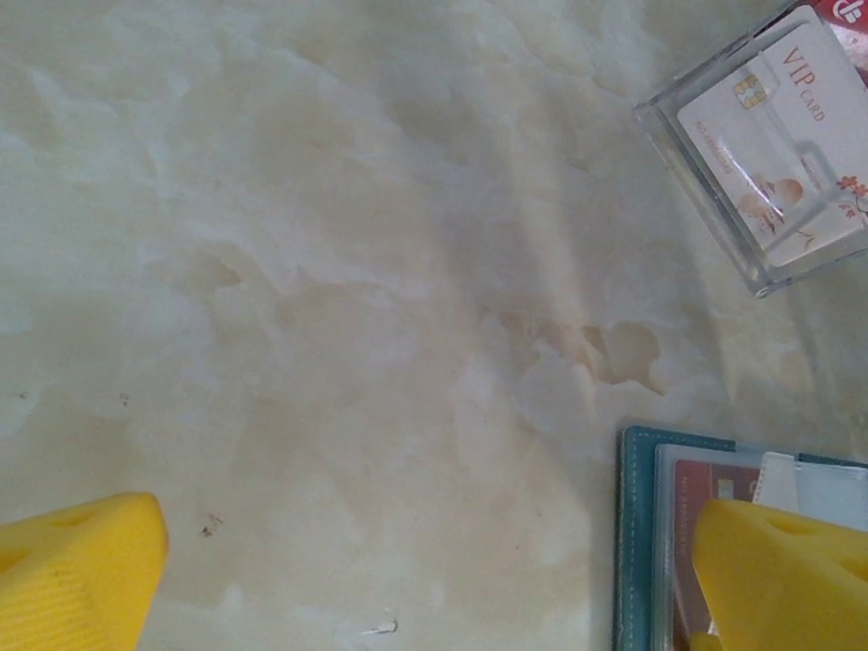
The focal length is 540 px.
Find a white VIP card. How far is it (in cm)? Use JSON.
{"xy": [781, 130], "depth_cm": 22.1}
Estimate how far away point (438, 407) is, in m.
0.168
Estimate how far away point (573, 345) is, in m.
0.196
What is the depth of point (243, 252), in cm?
15.1
